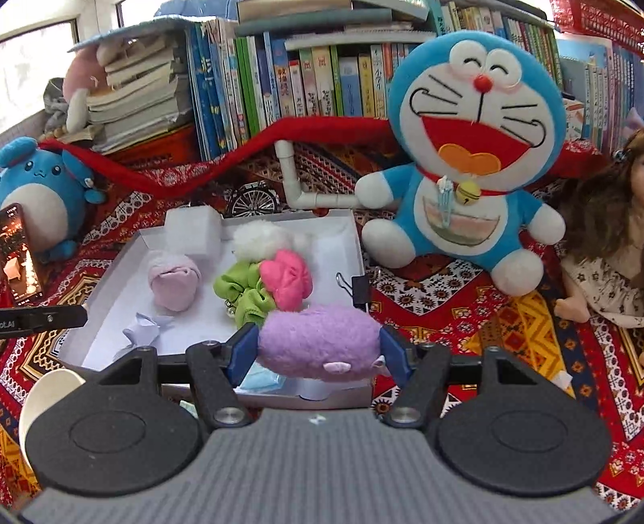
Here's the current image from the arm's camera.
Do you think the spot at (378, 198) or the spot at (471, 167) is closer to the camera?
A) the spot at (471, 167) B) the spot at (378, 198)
A) the spot at (471, 167)
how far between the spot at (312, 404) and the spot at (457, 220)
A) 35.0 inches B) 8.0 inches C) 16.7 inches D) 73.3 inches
B) 8.0 inches
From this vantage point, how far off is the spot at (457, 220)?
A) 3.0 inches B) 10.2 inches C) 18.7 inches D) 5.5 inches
B) 10.2 inches
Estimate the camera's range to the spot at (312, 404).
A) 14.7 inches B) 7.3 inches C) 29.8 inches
B) 7.3 inches
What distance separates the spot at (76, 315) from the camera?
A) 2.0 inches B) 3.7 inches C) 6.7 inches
C) 6.7 inches
